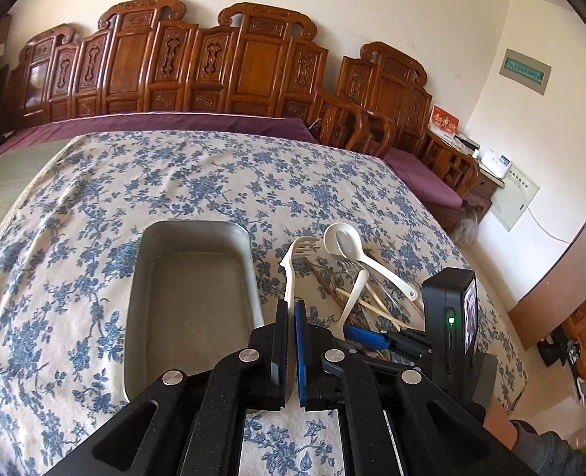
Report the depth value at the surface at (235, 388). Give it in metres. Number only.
0.062
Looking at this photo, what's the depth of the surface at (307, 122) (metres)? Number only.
1.232
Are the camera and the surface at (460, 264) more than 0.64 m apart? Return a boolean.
False
